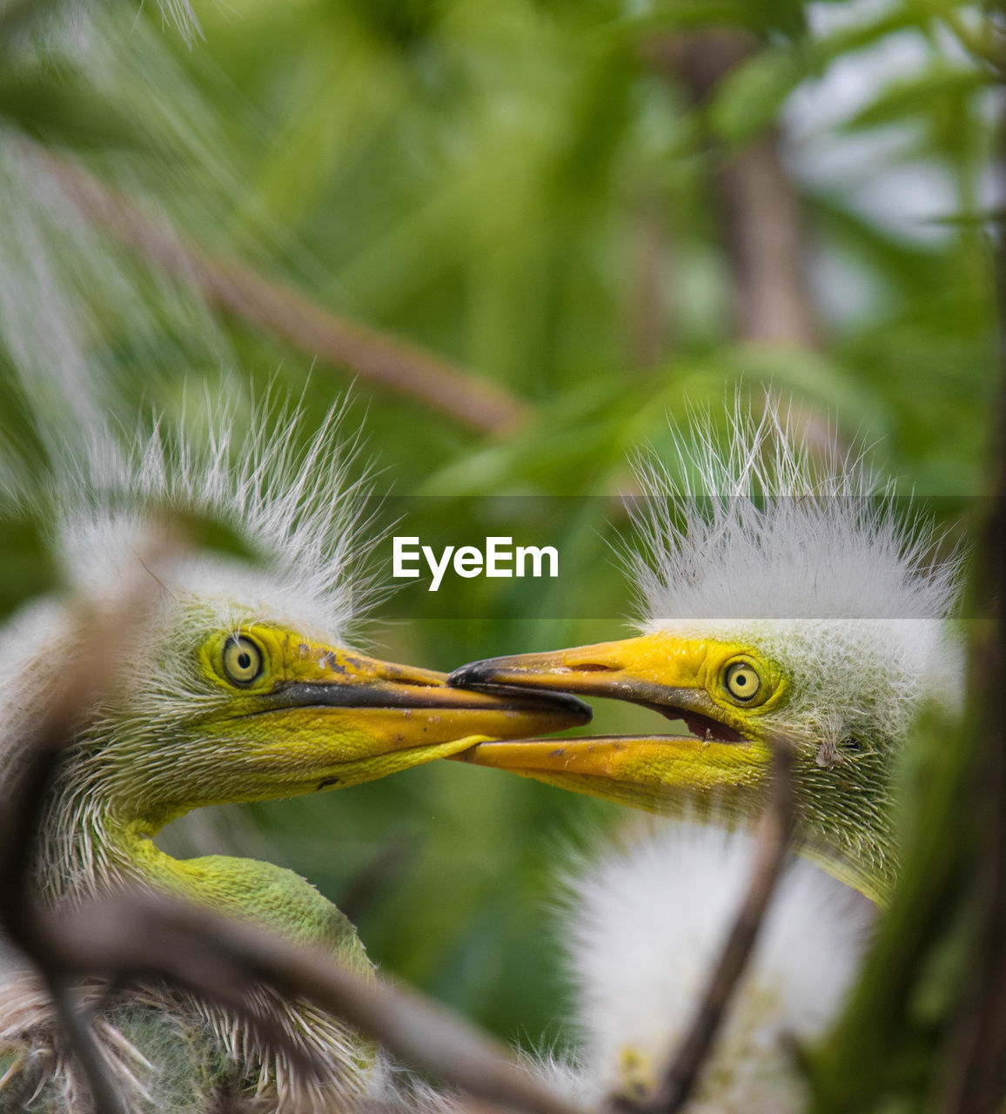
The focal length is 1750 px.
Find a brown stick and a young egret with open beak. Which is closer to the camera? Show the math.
Brown stick: pixel (293, 310), depth ≈ 51.5 cm
Young egret with open beak: pixel (759, 647), depth ≈ 31.3 cm
Comparison: 31.3 < 51.5
Closer: young egret with open beak
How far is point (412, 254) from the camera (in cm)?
65.8
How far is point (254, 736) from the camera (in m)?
0.32
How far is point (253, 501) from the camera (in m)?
0.36
